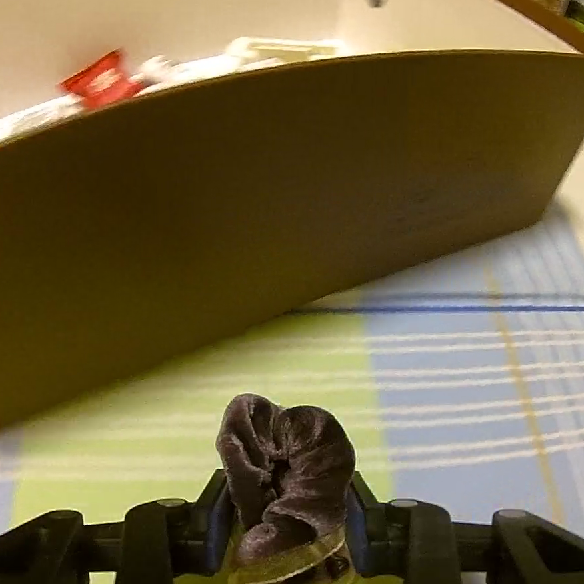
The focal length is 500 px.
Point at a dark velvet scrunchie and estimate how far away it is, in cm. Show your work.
Pixel: (288, 462)
Edge pixels: (227, 483), (354, 460)
Span in pixels = sqrt((354 - 227)^2 + (483 - 460)^2) = 129 px
Real span ≈ 3.7 cm
Depth = focal length * real span / span in pixels = 500 * 3.7 / 129 = 14.3 cm
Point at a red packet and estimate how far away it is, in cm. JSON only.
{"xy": [103, 83], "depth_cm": 26.5}
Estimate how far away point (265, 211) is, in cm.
15.3
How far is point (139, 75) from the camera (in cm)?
31.1
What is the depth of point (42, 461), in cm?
17.7
